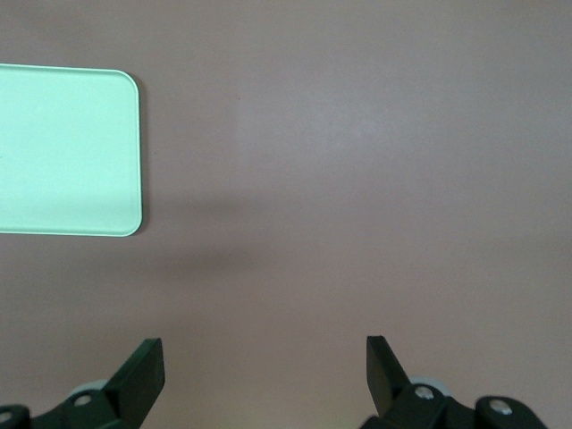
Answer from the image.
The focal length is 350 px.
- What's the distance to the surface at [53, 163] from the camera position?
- 558 millimetres
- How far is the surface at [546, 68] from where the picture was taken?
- 560 millimetres
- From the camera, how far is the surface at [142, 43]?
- 536 millimetres
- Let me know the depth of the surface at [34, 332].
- 604 millimetres
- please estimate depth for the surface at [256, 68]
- 547 millimetres
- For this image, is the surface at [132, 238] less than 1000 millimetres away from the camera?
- yep
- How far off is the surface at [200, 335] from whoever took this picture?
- 614 millimetres
